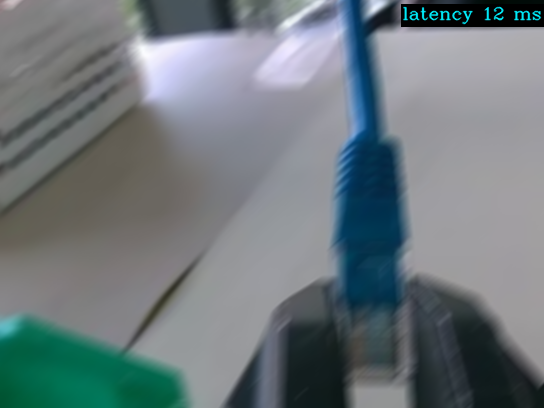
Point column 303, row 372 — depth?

7.1 centimeters

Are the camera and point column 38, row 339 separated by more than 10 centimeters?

Yes

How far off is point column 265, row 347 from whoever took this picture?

7.8 centimeters

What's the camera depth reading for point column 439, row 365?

7.3 centimeters

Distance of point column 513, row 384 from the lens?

6.7 centimeters

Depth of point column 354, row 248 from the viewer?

10.2 centimeters

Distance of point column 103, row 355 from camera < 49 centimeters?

Yes

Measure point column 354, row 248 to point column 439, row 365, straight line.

3.2 centimeters

